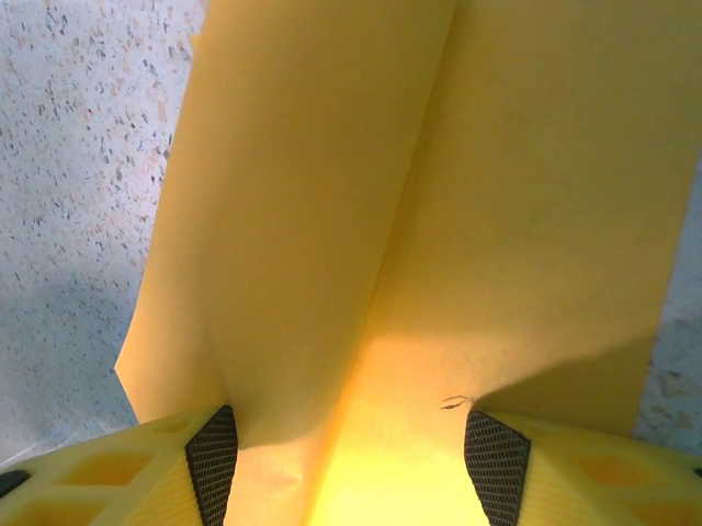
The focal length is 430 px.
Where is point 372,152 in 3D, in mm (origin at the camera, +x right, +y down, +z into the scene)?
(4, -21, 79)

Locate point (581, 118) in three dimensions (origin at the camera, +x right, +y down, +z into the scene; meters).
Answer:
(0.033, -0.022, 0.062)

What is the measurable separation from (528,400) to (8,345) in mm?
334

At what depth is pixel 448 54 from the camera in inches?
2.71

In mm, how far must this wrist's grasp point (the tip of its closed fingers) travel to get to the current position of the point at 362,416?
10

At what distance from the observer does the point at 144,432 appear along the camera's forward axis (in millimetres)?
76

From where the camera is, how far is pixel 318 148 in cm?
8.2

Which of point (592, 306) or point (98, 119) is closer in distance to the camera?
point (592, 306)

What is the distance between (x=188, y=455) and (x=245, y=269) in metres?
0.039

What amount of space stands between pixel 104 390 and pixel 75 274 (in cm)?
6.4

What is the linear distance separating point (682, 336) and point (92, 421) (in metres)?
0.272

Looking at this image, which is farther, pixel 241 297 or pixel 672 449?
pixel 241 297

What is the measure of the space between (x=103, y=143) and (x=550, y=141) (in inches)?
5.16

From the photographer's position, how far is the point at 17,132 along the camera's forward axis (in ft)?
0.548

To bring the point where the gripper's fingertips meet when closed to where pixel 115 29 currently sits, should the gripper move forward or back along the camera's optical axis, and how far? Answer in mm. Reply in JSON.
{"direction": "forward", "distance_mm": 20}

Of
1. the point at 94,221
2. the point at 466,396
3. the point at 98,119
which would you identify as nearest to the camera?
the point at 466,396

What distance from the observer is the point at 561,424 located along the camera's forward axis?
0.257ft

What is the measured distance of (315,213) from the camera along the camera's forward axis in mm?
86

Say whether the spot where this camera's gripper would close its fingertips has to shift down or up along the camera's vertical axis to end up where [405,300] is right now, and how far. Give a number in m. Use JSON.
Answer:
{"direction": "up", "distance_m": 0.028}

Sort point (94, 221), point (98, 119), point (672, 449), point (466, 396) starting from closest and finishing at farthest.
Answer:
1. point (672, 449)
2. point (466, 396)
3. point (98, 119)
4. point (94, 221)

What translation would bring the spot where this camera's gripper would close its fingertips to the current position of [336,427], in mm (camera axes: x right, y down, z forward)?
(-5, 5, 12)

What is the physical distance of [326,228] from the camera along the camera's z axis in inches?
3.41

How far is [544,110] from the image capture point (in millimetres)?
64

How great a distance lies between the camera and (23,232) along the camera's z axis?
200 millimetres

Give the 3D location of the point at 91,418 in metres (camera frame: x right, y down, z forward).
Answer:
(-0.145, 0.084, 0.237)

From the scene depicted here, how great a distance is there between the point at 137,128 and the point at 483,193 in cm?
10.1
